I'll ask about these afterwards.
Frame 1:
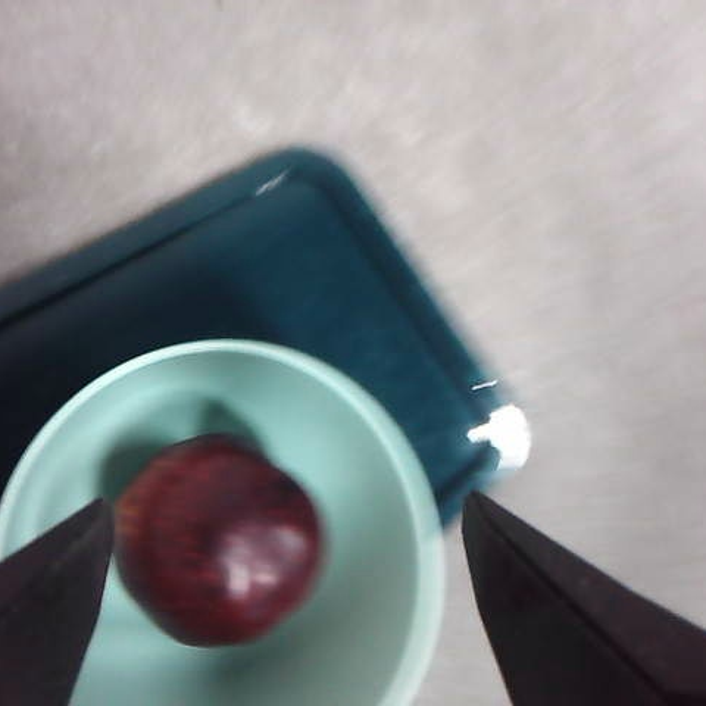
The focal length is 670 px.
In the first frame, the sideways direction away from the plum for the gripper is right.
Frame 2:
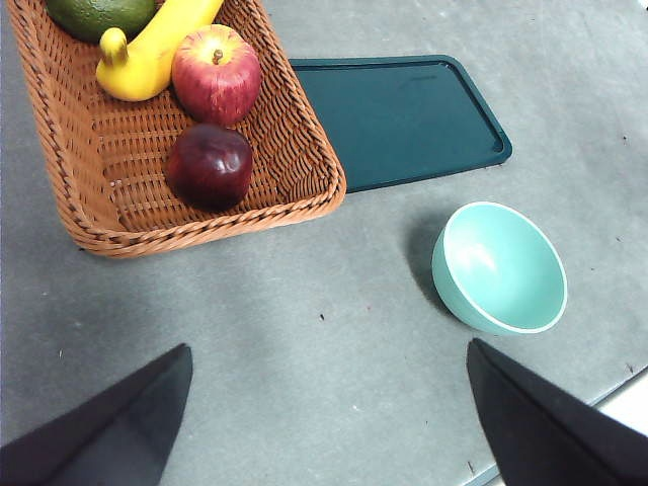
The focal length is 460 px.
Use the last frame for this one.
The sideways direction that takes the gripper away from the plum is right.
